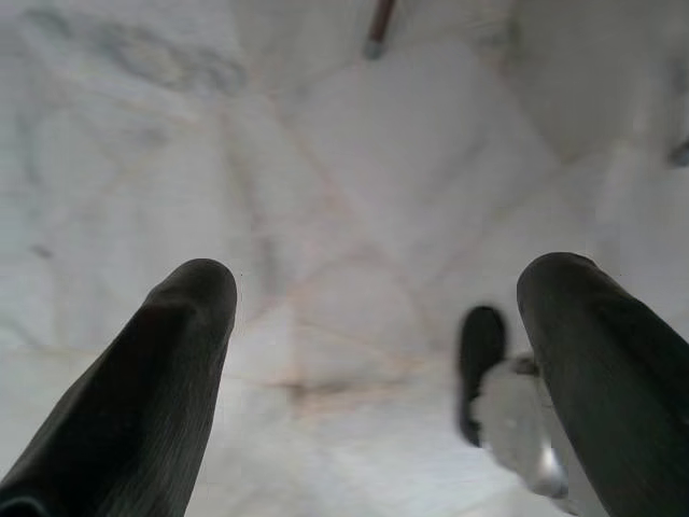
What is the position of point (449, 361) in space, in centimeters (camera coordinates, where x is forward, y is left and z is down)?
(60.6, -14.2, 14.7)

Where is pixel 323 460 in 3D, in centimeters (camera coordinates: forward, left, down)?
(61.7, 3.5, 29.2)

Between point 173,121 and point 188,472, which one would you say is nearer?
point 188,472

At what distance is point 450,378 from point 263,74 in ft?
1.69

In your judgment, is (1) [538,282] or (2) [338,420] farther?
(2) [338,420]

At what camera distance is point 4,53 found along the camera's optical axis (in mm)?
732

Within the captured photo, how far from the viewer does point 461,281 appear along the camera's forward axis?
0.61 m

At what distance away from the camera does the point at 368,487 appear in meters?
0.61

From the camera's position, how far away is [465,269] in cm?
60.9

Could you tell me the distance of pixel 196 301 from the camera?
8.0 centimetres

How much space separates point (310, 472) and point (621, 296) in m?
0.63

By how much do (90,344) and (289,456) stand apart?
0.35 metres

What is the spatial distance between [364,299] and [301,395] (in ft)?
0.54

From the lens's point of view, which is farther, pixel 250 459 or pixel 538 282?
pixel 250 459

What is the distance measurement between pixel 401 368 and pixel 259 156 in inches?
14.46

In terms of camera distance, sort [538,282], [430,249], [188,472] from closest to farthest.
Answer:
[188,472] < [538,282] < [430,249]

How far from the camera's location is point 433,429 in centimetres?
60.5

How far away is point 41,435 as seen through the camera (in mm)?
57

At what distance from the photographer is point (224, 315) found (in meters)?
0.09

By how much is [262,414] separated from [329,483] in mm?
138

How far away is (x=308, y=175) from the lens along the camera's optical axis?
2.061 feet

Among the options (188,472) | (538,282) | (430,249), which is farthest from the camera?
(430,249)

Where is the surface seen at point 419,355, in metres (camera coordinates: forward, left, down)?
(0.610, -0.101, 0.140)
